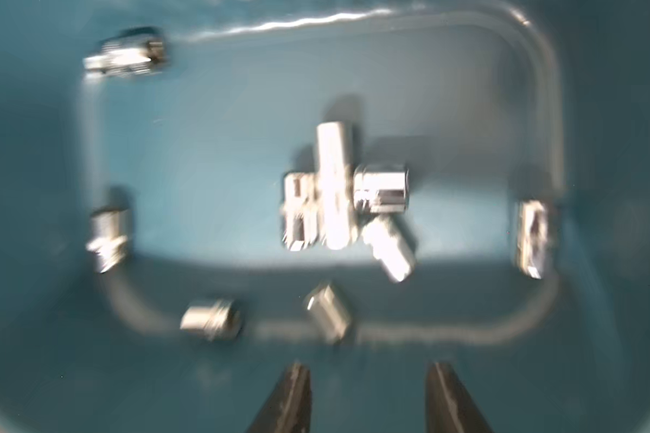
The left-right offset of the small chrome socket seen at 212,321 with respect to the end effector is 7.8 cm to the left.
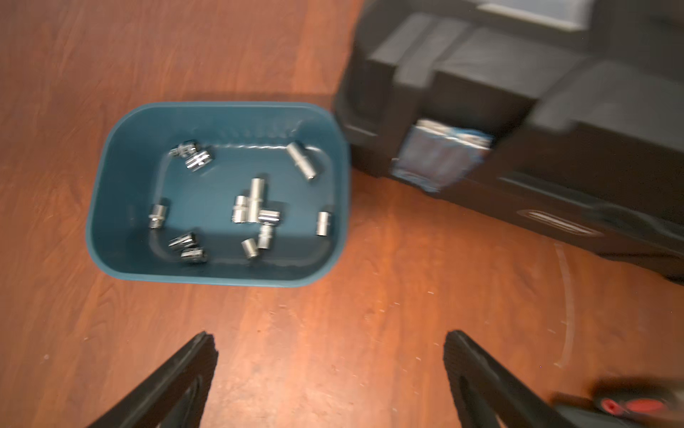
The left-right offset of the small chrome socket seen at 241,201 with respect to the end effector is 10.8 cm to the left.
